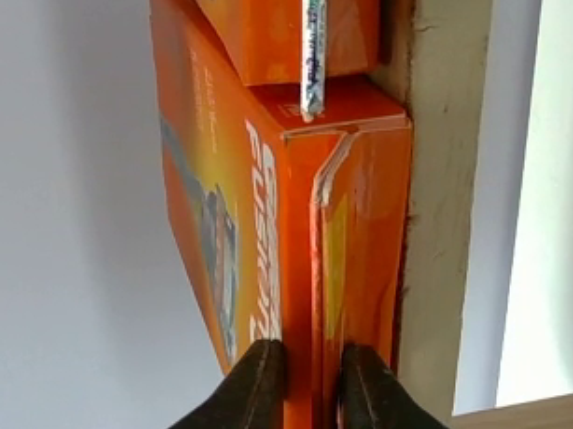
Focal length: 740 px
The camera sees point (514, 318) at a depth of 54.2 centimeters.
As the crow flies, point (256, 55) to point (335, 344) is 5.4 centimeters.
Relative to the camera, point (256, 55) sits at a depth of 12.8 centimeters.
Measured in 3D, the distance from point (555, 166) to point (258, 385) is 39.8 centimeters.
